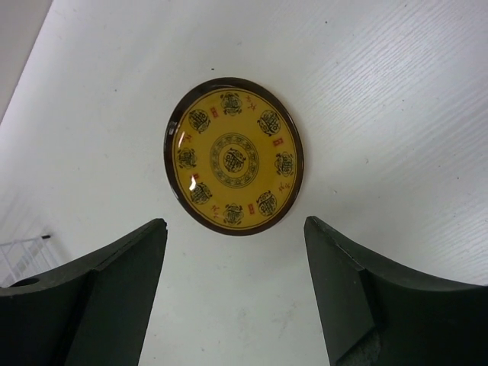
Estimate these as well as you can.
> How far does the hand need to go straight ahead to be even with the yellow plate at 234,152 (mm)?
Roughly 132 millimeters
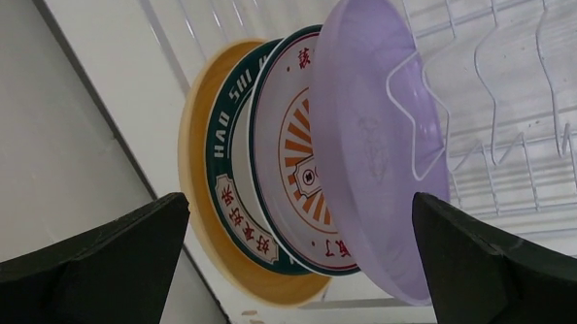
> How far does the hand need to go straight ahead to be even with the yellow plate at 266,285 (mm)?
Roughly 10 millimeters
